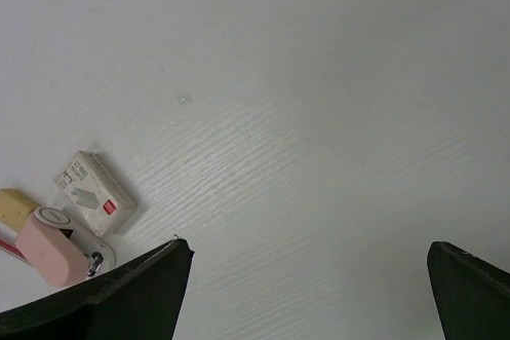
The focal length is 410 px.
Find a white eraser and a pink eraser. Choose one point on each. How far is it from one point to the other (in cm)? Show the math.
White eraser: at (87, 184), depth ≈ 27.5 cm
Pink eraser: at (60, 262), depth ≈ 25.3 cm
Difference across the image ≈ 5.0 cm
Depth difference = 27.5 - 25.3 = 2.2 cm
Straight-line distance = sqrt(difference across the image^2 + depth difference^2) = sqrt(5.0^2 + 2.2^2) = 5.5 cm
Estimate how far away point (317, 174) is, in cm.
25.9
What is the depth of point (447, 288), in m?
0.127
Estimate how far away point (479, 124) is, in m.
0.239
